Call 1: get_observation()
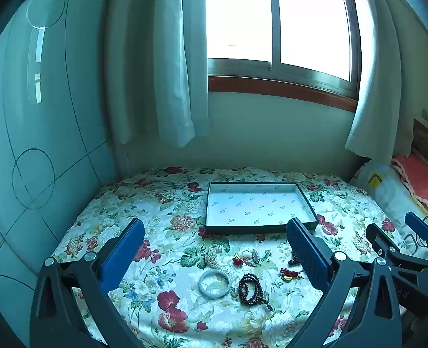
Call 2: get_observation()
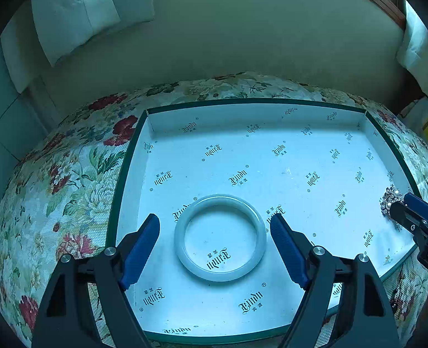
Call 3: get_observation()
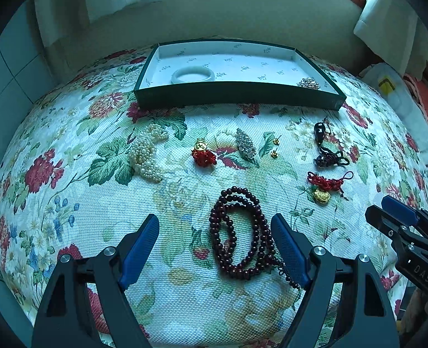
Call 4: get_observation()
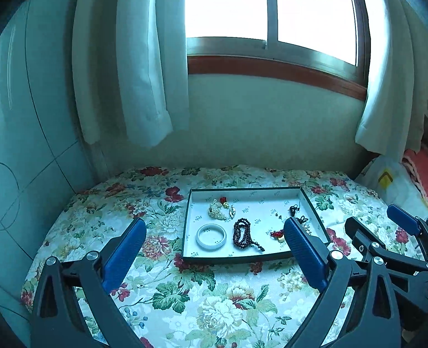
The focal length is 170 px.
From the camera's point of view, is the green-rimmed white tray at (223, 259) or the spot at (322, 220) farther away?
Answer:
spot at (322, 220)
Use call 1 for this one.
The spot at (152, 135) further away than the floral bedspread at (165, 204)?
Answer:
yes
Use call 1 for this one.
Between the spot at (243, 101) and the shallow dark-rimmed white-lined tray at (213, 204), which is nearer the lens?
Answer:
shallow dark-rimmed white-lined tray at (213, 204)
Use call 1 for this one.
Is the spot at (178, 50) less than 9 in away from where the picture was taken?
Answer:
no
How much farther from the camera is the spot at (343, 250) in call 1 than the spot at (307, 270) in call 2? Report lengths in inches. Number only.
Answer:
11.1
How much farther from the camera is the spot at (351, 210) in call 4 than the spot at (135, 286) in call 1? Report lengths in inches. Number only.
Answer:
4.8
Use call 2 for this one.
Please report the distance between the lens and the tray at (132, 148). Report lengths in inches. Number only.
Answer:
5.9
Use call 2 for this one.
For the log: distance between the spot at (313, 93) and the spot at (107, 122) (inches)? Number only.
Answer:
16.5
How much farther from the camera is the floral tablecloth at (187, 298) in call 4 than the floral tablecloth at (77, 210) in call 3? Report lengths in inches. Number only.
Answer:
4.6
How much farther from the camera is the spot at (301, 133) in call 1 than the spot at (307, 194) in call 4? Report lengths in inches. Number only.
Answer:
8.9
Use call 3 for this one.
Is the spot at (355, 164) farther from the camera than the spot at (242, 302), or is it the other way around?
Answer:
spot at (355, 164)
